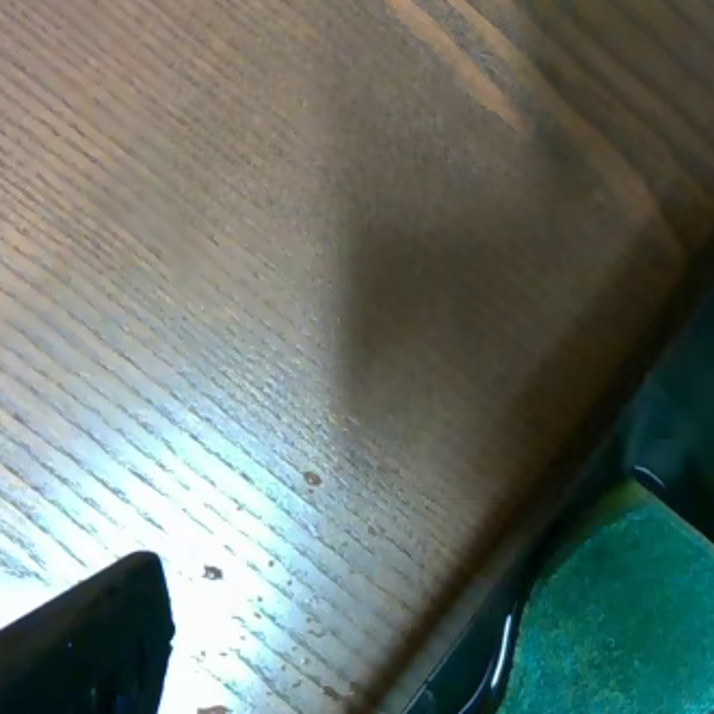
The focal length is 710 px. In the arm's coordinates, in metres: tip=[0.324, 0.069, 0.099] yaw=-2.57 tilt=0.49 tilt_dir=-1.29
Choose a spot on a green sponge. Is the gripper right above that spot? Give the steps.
Green sponge: at (622, 665)
Spot straight below the gripper: (390, 465)
Gap right in the picture ≈ 0.059 m
Gap up in the picture ≈ -0.049 m
Picture right, in the arm's axes = (cos(yaw), sin(yaw)) = (cos(-2.57), sin(-2.57)) = (-0.841, -0.541)
Picture up, in the arm's axes = (-sin(yaw), cos(yaw)) = (0.541, -0.841)
Move = gap right * picture right + gap up * picture up = 0.059 * (-0.841, -0.541) + (-0.049) * (0.541, -0.841) = (-0.076, 0.009) m
New position = tip + move = (0.324, 0.069) + (-0.076, 0.009) = (0.248, 0.078) m
Length of the move = sqrt((-0.076)^2 + 0.009^2) = 0.077 m
Lined up (within 0.02 m)? 0.077 >= 0.02, so no
